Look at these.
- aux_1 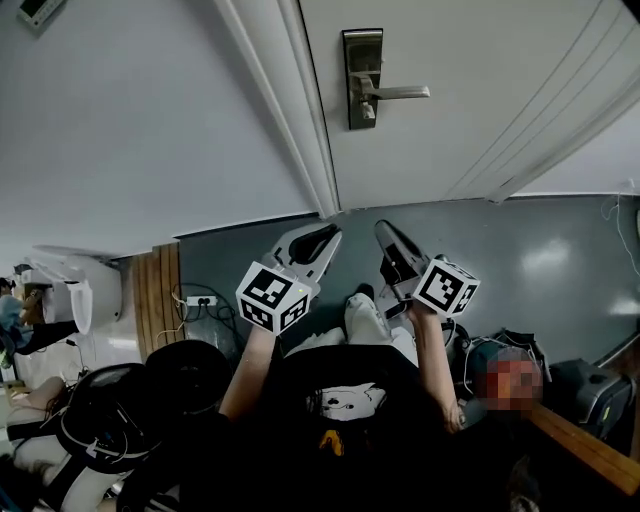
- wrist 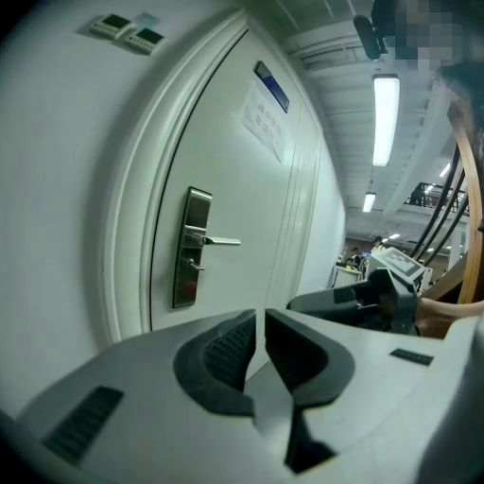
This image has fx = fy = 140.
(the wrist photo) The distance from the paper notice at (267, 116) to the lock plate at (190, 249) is 59.1cm.
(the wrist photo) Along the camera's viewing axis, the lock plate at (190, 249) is 34.6cm out.
